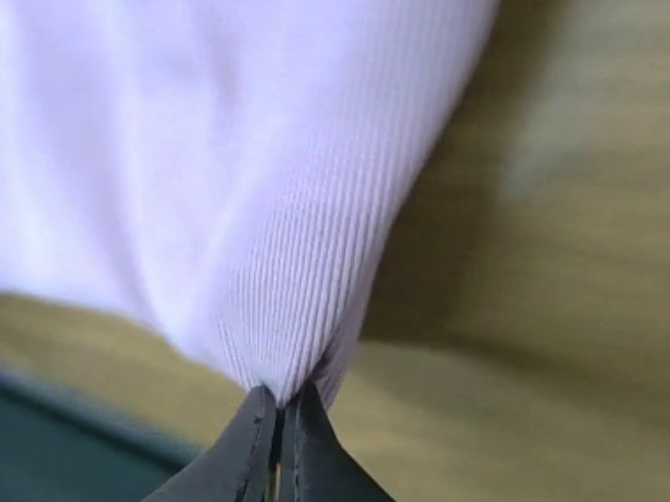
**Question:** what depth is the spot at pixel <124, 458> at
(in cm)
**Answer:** 26.2

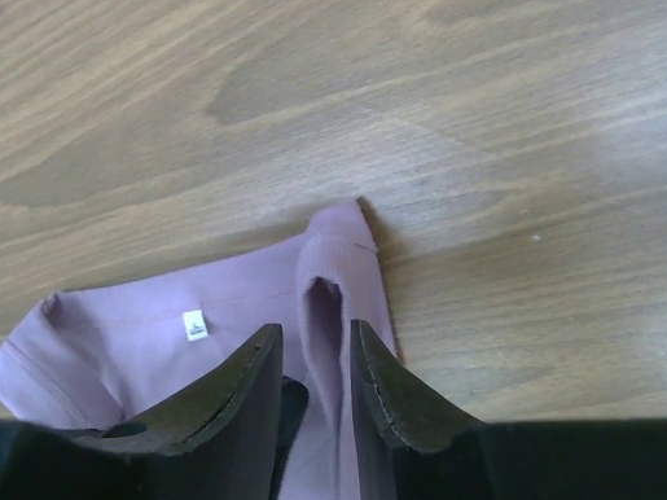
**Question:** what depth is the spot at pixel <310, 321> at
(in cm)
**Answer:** 19.3

